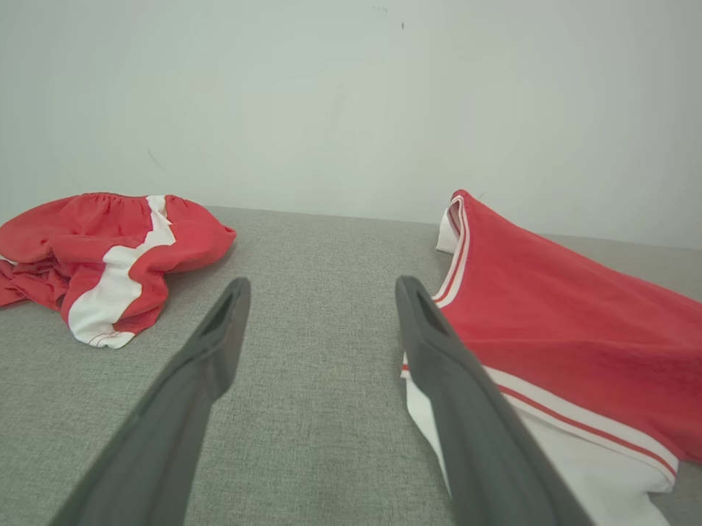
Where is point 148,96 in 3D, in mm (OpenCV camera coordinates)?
(-335, -278, 558)

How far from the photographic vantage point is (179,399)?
64 millimetres

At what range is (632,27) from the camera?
0.559m

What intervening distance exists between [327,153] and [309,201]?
91 mm

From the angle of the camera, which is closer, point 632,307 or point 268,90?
point 632,307

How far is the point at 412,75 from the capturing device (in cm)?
57.4

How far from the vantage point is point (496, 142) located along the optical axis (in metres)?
0.624

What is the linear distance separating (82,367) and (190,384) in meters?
0.217

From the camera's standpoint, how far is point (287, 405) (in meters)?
0.213

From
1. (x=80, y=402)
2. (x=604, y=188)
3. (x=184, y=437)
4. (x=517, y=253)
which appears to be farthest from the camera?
(x=604, y=188)

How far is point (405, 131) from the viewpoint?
60.8 centimetres

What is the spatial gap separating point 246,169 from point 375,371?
494 millimetres

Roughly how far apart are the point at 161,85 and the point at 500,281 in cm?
58.5

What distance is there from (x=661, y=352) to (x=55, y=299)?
16.90 inches

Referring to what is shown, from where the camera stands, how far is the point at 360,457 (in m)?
0.193

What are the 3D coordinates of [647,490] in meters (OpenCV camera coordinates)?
(0.164, 0.126, 0.192)

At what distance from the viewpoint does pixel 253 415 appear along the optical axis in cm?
20.5

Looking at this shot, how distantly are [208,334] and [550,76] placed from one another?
0.688 m

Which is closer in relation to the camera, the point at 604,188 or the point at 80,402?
the point at 80,402

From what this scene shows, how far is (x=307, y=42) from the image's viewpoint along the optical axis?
1.788 ft

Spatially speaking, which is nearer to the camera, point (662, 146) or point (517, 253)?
point (517, 253)

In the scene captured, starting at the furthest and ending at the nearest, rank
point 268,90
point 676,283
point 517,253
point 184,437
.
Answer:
1. point 268,90
2. point 676,283
3. point 517,253
4. point 184,437

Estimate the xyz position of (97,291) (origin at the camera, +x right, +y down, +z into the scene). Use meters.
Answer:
(-0.189, 0.021, 0.243)
